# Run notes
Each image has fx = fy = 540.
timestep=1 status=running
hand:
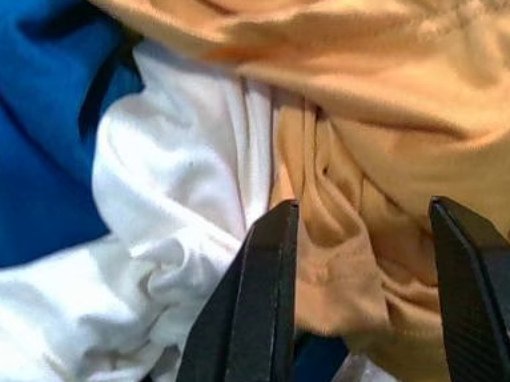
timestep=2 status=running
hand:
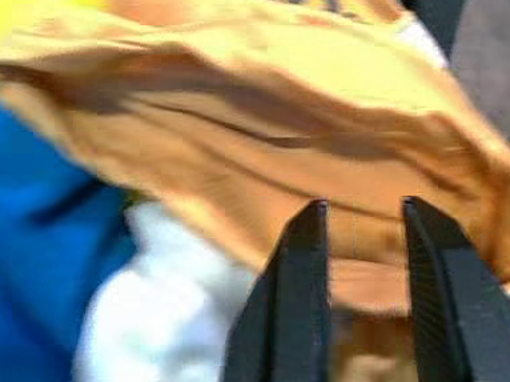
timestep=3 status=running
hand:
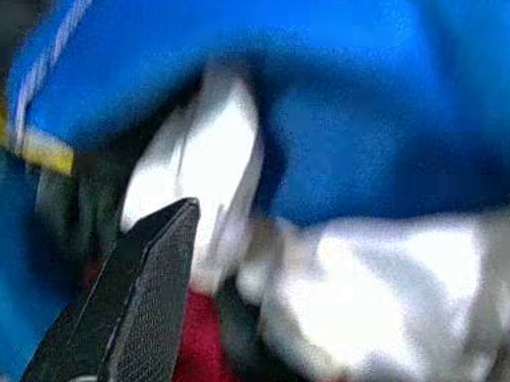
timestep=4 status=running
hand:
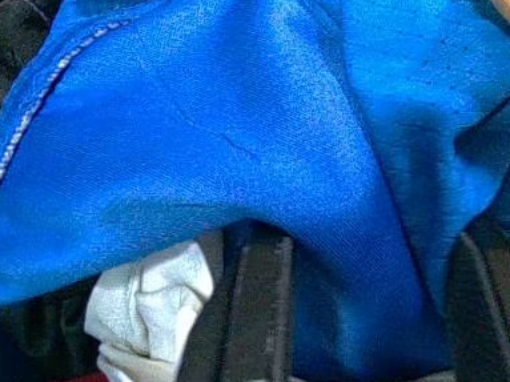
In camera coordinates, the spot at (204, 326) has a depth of 8.2 cm.
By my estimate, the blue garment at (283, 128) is 10.0 cm from the camera.
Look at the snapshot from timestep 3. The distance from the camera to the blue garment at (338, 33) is 12.0 cm.
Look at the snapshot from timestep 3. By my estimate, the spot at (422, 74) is 11.9 cm from the camera.
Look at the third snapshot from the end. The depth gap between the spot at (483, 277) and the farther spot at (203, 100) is 4.5 cm.
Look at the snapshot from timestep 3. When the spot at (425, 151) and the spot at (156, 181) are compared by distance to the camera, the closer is the spot at (425, 151).
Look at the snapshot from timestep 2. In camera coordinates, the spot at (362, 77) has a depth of 12.2 cm.
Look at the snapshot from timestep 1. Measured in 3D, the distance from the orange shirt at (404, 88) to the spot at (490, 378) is 7.6 cm.
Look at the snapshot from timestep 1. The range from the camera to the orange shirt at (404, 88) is 13.0 cm.
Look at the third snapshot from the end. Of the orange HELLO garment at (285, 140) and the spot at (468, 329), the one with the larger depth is the orange HELLO garment at (285, 140).
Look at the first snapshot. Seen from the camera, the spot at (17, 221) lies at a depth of 15.0 cm.
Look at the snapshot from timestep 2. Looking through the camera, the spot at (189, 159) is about 12.8 cm away.
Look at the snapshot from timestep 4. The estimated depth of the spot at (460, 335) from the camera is 8.8 cm.
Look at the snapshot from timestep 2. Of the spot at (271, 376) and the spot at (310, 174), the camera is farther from the spot at (310, 174).
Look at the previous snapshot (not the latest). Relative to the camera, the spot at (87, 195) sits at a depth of 19.2 cm.
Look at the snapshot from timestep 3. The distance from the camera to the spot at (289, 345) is 15.3 cm.
